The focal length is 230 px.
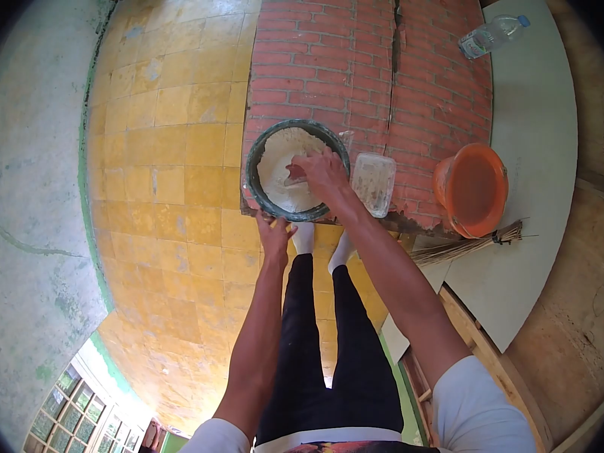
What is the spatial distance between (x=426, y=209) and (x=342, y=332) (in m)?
0.49

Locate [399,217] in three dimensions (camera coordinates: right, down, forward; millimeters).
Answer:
(298, -30, 663)

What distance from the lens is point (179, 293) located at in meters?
1.22

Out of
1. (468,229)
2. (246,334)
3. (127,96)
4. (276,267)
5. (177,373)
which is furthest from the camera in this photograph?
(177,373)

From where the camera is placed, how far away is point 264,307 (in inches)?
15.73

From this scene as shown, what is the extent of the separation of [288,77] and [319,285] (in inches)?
39.40

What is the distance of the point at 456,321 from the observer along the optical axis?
703 millimetres

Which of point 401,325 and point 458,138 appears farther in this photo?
point 458,138

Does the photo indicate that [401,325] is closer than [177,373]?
Yes

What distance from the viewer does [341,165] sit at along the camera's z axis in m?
0.46

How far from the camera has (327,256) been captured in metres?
1.13

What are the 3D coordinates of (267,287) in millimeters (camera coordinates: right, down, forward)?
(-65, 117, 431)

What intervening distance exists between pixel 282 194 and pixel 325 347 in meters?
1.14

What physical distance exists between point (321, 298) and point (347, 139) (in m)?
0.92

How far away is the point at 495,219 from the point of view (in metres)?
0.52

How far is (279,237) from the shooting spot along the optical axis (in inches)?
19.30

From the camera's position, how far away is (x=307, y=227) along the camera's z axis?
1026 millimetres

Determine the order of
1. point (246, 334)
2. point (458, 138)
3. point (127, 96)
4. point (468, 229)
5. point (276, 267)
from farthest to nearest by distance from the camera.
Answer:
point (127, 96)
point (458, 138)
point (468, 229)
point (276, 267)
point (246, 334)

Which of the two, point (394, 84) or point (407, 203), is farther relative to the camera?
point (407, 203)

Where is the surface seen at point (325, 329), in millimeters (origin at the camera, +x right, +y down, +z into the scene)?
(143, 625, 1310)

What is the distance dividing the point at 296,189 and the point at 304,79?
0.31 metres

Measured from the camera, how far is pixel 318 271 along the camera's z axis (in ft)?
3.89

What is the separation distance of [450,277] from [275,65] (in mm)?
970
